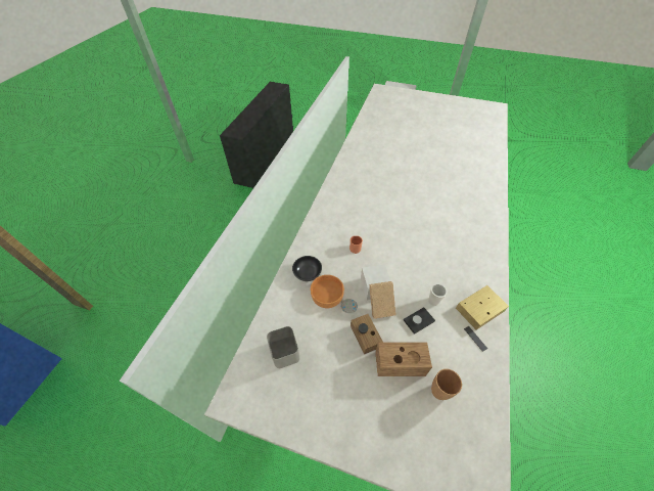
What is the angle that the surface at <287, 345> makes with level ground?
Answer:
0°
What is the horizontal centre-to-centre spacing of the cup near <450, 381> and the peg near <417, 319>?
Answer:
20 cm
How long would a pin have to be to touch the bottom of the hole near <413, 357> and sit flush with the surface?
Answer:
1 cm
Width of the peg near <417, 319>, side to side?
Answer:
3 cm
